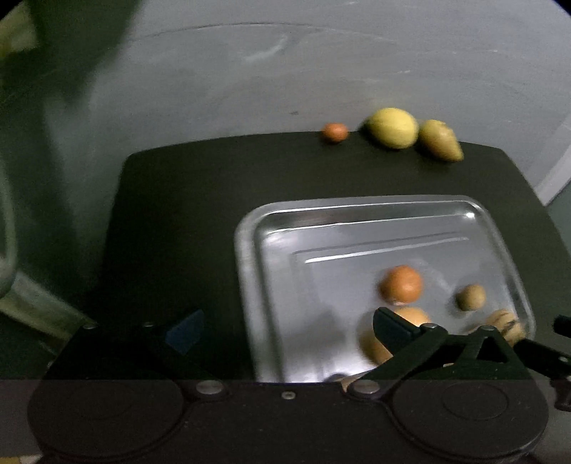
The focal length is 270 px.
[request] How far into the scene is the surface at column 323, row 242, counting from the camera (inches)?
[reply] The depth is 8.7 inches.
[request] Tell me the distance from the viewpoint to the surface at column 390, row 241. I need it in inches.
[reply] Approximately 8.9 inches.
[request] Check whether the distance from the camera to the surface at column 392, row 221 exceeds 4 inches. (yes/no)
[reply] Yes
